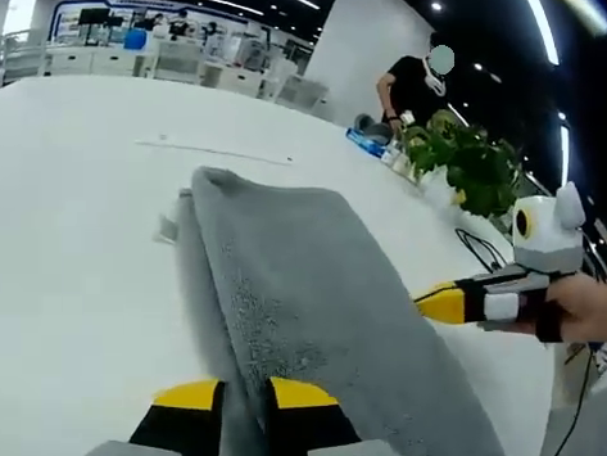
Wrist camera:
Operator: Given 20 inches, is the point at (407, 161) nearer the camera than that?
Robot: No.
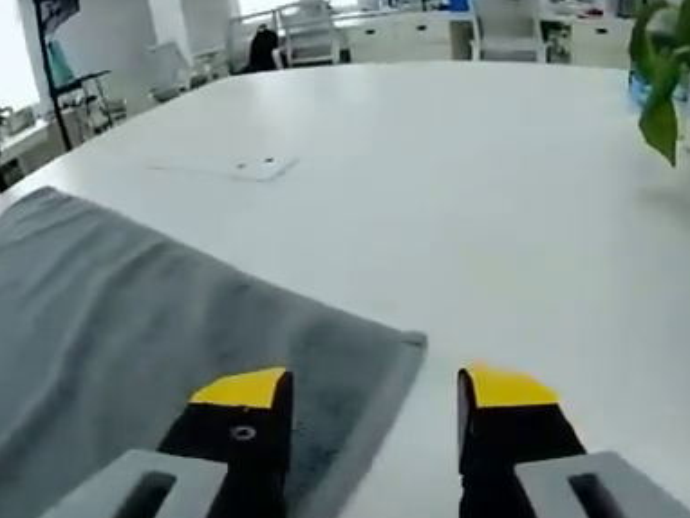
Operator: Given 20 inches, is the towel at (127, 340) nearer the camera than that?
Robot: Yes.
